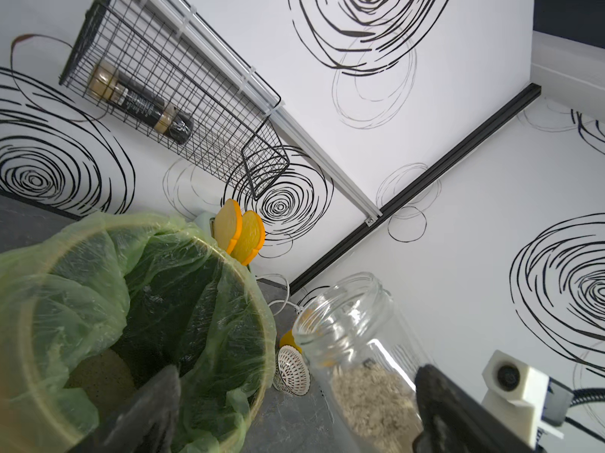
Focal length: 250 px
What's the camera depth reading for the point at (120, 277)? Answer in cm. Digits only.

22.3

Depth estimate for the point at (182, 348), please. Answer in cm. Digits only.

34.9

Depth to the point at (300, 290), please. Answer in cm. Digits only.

98.5

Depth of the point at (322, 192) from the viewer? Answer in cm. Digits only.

74.0

